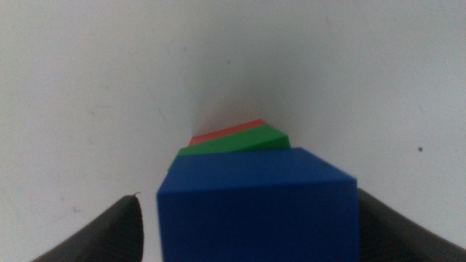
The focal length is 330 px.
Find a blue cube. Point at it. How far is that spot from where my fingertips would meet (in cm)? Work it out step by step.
Where the fingertips would meet: at (246, 211), depth: about 11.9 cm
Blue cube: at (258, 206), depth: about 10.5 cm
Ahead = object depth - fingertip depth = 10.5 - 11.9 = -1.4 cm
Right of the fingertips: about 0.3 cm
Down from the fingertips: about -0.5 cm
Distance = sqrt(ahead^2 + right^2 + down^2) = sqrt((-1.4)^2 + 0.3^2 + (-0.5)^2) = 1.5 cm
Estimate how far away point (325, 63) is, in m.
0.226
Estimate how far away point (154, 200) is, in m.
0.233
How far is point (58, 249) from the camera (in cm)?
8.1
